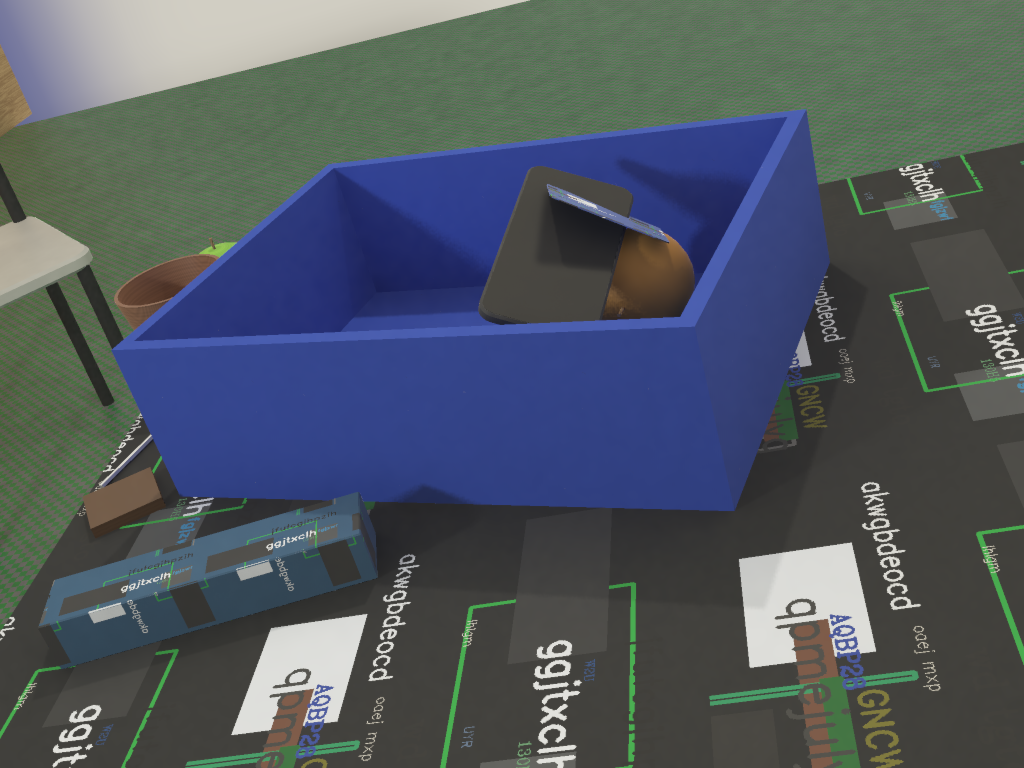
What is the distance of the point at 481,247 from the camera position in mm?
1041

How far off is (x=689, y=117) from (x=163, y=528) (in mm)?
2887

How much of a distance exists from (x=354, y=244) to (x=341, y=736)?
529 millimetres

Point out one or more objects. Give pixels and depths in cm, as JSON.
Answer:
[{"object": "tile", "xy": [123, 502], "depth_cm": 89.2}, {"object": "box", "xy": [210, 580], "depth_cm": 73.6}]

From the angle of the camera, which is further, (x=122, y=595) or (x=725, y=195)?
(x=725, y=195)

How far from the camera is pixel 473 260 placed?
1051 millimetres

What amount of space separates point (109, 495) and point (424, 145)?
10.291ft

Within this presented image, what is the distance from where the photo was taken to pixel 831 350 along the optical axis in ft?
2.747

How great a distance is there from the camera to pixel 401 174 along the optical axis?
1.031 meters

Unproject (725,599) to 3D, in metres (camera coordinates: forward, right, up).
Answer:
(0.655, 0.110, -0.111)

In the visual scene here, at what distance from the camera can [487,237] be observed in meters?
1.033

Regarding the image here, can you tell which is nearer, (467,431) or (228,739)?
(228,739)

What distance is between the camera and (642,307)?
86.9cm

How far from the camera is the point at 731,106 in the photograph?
351.8 centimetres

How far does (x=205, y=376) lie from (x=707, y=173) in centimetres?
38.7

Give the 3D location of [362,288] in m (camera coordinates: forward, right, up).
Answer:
(1.089, -0.128, 0.081)

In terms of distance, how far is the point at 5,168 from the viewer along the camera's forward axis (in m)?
5.099

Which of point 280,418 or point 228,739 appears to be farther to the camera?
point 280,418
